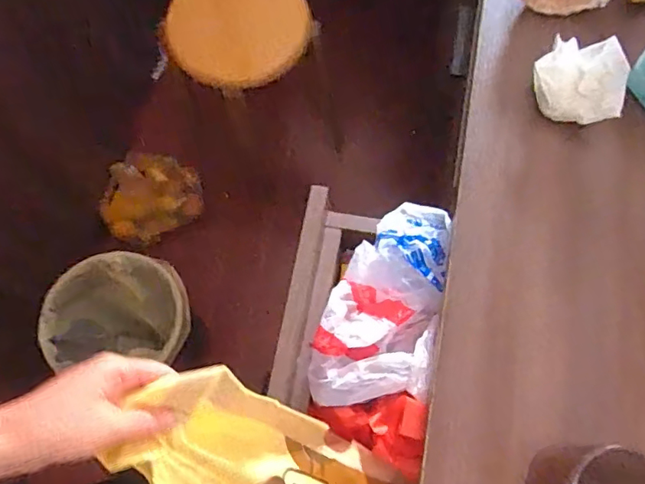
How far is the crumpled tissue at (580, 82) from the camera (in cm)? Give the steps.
Edges: (531, 81), (628, 81)
True size ~ 9.7 cm
Size in pixels = 628 - 531 = 97 px
Focal length ~ 530 px
Depth = focal length * true size / size in pixels = 530 * 9.7 / 97 = 53.0 cm
